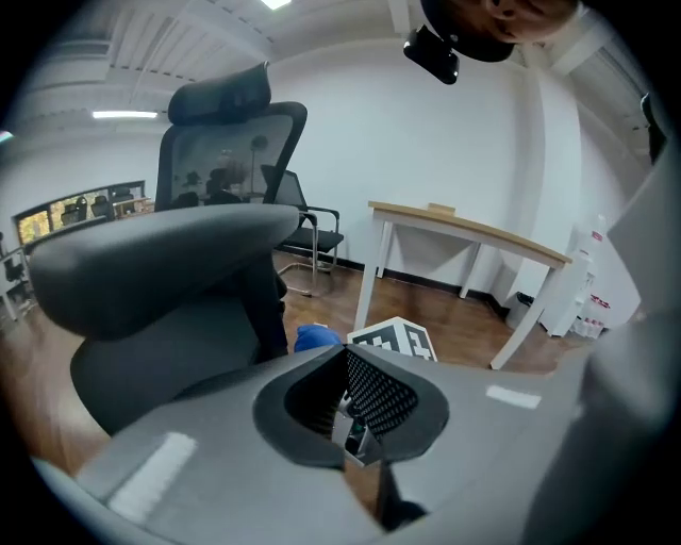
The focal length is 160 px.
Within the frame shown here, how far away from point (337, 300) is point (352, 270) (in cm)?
59.0

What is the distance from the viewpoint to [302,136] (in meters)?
1.470

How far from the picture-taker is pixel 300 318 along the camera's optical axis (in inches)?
39.52

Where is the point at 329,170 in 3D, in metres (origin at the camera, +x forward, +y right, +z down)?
(1.521, -0.123, -1.006)

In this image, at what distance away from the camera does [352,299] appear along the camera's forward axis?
127.4 centimetres

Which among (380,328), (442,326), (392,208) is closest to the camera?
(380,328)

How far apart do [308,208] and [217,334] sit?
1390mm

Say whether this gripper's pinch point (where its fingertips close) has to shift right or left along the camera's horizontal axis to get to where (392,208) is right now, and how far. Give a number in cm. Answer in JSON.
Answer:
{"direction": "right", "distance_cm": 18.8}

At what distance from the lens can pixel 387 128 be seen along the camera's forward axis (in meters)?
1.191

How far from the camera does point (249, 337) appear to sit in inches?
11.81

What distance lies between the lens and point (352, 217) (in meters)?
1.627

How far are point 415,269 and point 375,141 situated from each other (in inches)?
52.73

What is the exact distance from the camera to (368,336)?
6.66 inches

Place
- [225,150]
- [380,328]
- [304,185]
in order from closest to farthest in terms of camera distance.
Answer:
[380,328], [225,150], [304,185]

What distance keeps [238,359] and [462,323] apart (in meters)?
1.474

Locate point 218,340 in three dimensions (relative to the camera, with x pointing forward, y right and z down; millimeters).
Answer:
(278, -263, 157)

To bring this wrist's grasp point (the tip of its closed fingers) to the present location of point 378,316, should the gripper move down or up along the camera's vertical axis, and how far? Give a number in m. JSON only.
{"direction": "down", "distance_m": 0.304}

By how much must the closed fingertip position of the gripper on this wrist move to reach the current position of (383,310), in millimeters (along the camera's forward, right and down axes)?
(1079, 318, 277)

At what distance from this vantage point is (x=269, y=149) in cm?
33.4

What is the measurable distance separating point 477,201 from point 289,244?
166.5 centimetres

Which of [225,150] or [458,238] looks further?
[458,238]

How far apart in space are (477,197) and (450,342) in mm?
1268

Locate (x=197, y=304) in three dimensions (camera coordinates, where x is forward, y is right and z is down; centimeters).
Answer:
(36.0, -40.8, 10.7)

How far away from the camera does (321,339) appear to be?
254 mm

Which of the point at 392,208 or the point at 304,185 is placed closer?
the point at 392,208

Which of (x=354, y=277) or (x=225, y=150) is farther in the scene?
(x=354, y=277)

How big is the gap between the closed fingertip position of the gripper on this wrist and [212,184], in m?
0.504
